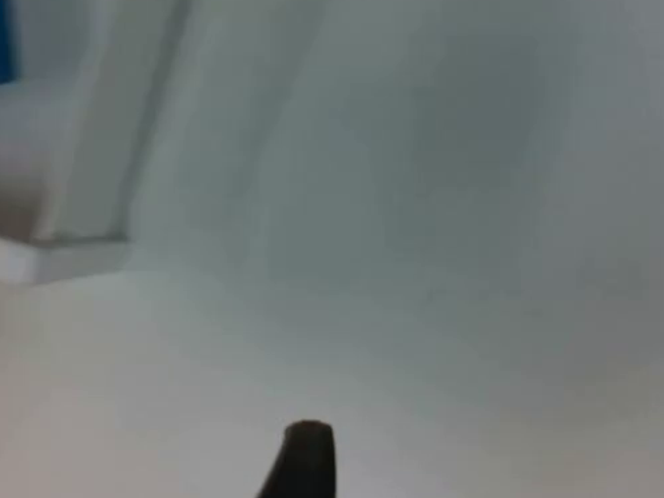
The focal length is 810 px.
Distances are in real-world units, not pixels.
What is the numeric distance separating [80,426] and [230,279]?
0.261 ft

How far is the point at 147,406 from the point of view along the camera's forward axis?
0.307 m

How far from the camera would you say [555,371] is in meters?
0.302

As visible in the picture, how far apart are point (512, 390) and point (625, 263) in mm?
63

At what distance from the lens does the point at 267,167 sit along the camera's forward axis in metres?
0.315

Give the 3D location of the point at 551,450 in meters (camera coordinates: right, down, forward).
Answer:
(0.079, 0.073, 0.299)

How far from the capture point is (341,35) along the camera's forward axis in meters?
0.319

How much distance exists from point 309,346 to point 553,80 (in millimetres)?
136

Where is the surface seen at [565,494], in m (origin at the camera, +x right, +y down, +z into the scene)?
(0.084, 0.089, 0.297)

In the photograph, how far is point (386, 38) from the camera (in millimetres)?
318

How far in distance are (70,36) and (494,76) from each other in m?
0.168

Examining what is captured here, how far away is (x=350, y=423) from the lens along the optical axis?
303mm

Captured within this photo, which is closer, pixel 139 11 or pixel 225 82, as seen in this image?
pixel 139 11

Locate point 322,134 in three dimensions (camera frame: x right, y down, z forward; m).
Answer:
(-0.004, -0.045, 0.315)

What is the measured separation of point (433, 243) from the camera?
309mm

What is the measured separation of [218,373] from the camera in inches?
12.11

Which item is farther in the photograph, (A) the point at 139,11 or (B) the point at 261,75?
(B) the point at 261,75

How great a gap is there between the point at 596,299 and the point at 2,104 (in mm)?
241

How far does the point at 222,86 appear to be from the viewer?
319mm

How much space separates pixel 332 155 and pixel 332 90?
2.6 centimetres
